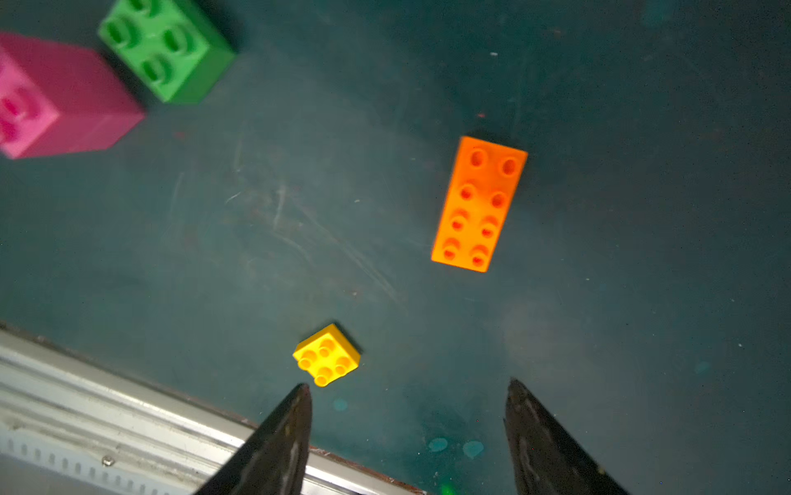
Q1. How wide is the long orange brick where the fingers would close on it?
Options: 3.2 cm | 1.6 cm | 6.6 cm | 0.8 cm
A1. 3.2 cm

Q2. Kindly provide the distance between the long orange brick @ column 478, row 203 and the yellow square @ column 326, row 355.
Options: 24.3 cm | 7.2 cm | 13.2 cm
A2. 13.2 cm

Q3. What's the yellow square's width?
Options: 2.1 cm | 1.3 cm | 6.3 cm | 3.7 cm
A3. 3.7 cm

